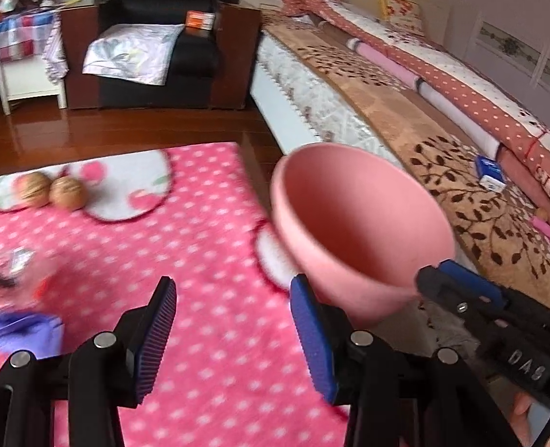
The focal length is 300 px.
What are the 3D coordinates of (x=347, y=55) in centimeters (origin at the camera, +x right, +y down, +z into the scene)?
(27.3, -58.2, 92.0)

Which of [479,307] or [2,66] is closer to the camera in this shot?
[479,307]

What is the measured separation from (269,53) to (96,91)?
2.739 ft

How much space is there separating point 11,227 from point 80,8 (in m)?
1.231

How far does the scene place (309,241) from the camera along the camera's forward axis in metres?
0.248

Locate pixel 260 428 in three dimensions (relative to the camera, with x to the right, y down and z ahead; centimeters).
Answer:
(-0.5, 14.1, 17.2)

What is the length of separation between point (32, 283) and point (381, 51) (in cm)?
112.8

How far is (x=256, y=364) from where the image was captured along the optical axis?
0.670ft

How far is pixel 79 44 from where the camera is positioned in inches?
36.81

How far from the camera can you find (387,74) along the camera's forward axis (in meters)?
0.851

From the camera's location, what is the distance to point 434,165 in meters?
0.501

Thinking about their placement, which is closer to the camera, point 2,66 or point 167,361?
point 167,361

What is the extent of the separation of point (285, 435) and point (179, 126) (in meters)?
1.339

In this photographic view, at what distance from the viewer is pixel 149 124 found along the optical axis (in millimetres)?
1241

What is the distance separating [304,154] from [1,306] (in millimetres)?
342

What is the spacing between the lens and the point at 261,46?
1234 millimetres

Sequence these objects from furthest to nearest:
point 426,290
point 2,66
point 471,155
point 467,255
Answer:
point 2,66
point 471,155
point 467,255
point 426,290

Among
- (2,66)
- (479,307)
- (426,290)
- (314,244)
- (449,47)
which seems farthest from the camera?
(449,47)

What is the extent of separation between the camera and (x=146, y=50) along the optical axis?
105.7cm

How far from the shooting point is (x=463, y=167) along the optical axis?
502 mm

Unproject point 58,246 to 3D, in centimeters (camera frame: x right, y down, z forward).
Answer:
(-19.3, 2.4, 21.8)

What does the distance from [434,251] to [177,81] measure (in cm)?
131.6
